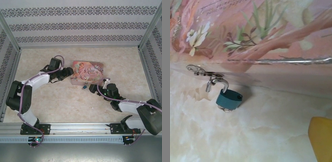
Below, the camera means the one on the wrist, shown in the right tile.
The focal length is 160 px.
Question: Compute the x-y correction (end-effector frame, no approach) needed to point the gripper at the small metal clasp at <197, 70>.
Answer: 1.1 inches to the left / 0.1 inches up

Question: Forward gap along the tool axis between gripper tips and the shackle at <218, 80>?
Answer: 2.7 inches

Question: Along the gripper's pointing direction, how far is the fingertip plane from the padlock at <228, 100>?
Answer: 2.7 inches

Question: tcp to the small metal clasp at <197, 70> along the approach axis, how far
Answer: 2.5 inches

